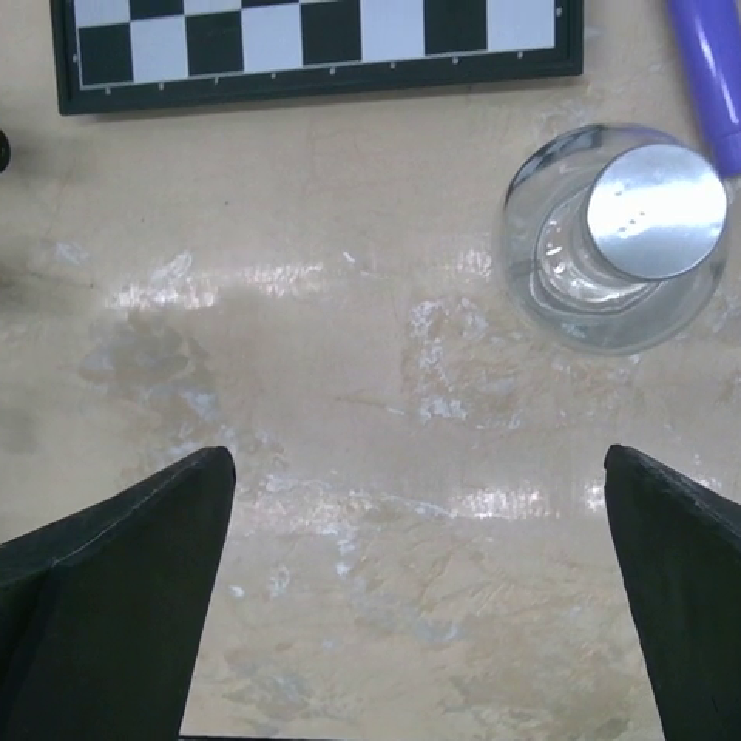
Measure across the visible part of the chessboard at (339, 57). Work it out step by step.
Real size ≈ 31.6 cm
Endpoints: (56, 57), (581, 57)
Size in the image = 581 − 56 = 525 px
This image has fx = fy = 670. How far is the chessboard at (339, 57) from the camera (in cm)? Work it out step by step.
Depth = focal length × real size ÷ size in the image = 670 × 31.6 ÷ 525 = 40.3 cm
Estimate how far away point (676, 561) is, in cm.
11.1
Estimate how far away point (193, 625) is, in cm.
12.3
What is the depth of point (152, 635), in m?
0.104
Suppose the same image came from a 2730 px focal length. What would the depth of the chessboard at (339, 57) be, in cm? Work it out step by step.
Depth = focal length × real size ÷ size in the image = 2730 × 31.6 ÷ 525 = 164.3 cm
